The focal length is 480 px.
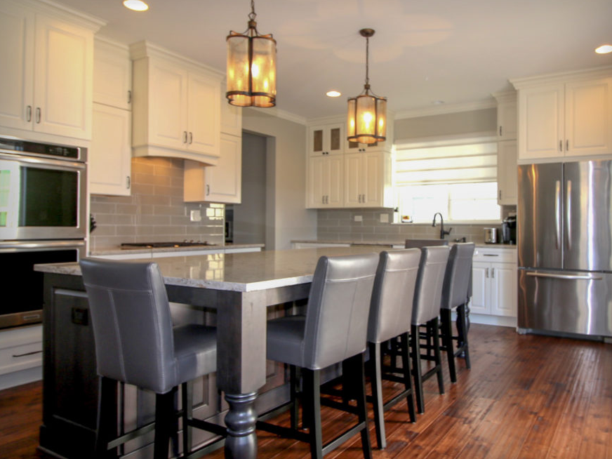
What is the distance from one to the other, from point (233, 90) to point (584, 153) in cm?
363

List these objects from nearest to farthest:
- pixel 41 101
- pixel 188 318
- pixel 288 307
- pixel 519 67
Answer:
pixel 188 318 → pixel 288 307 → pixel 41 101 → pixel 519 67

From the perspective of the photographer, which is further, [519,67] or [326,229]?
[326,229]

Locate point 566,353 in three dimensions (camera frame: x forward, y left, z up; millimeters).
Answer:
(3954, -2156, -1024)

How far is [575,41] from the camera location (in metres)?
3.76

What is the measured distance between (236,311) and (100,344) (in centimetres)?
54

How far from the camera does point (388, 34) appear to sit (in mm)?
3656

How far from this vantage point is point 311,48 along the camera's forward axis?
3996 mm

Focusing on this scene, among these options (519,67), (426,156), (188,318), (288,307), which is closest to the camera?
(188,318)

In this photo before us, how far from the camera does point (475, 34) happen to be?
3636 mm

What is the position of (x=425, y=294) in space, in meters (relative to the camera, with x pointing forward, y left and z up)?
(2.68, -0.67, -0.36)

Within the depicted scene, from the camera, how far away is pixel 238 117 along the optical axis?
16.8 feet

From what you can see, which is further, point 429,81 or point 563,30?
point 429,81

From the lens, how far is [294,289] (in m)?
1.85

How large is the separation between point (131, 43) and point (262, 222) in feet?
9.10

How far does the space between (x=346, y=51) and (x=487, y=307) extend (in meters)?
2.94

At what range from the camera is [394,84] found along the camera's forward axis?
4.95m

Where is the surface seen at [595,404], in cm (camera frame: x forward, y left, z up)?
(279, -169, -102)

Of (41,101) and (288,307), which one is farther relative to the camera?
(41,101)

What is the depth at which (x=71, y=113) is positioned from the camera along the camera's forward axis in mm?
3395

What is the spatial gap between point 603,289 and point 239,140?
150 inches

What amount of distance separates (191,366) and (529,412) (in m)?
1.99

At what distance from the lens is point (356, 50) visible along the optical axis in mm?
4021
